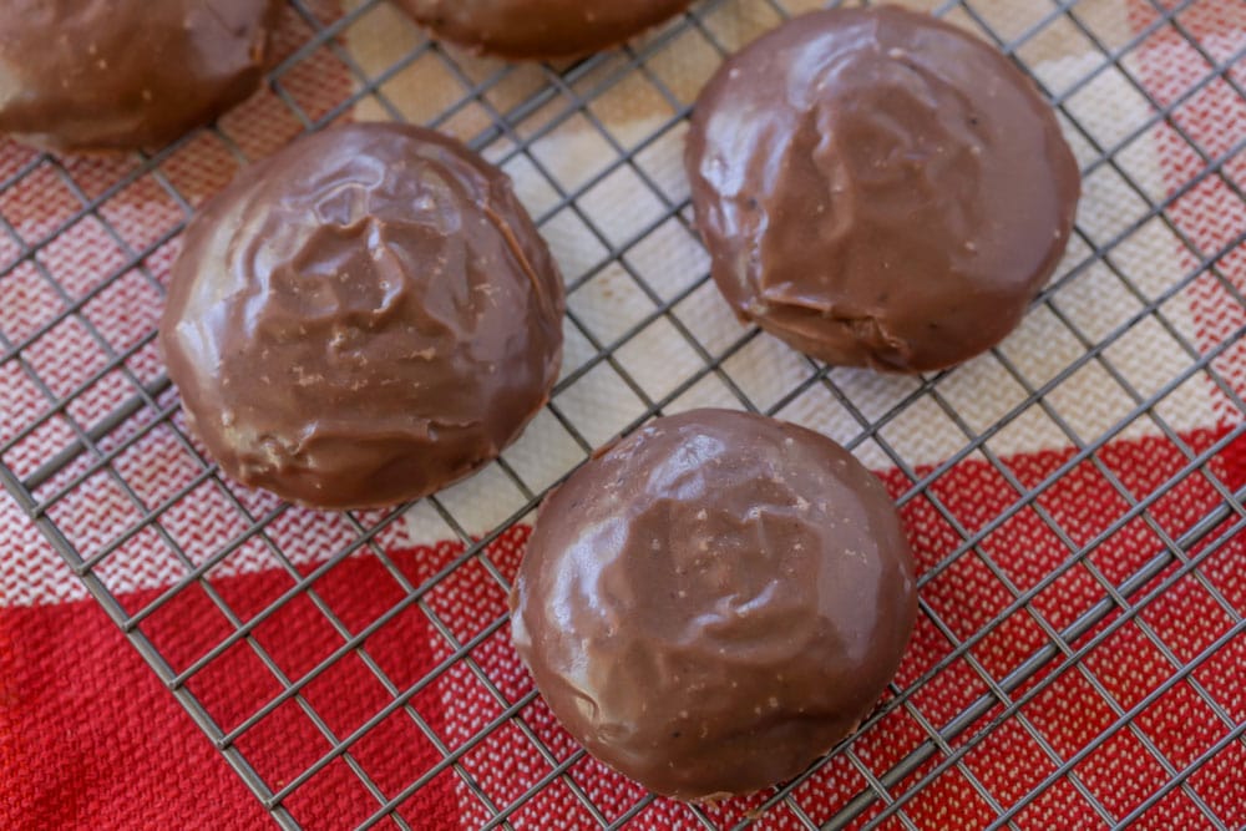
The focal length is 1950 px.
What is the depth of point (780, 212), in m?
0.33
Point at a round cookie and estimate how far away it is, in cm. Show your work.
Location: (713, 601)
Edges: (537, 687), (896, 515)
Span in pixels = sqrt((896 - 537)**2 + (687 - 515)**2) = 398 px
Physical span ~ 6.4 cm
Distance = focal length * physical span / span in pixels = 1950 * 6.4 / 398 = 31.4 cm
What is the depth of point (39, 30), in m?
0.34
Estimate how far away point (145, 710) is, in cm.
35.0
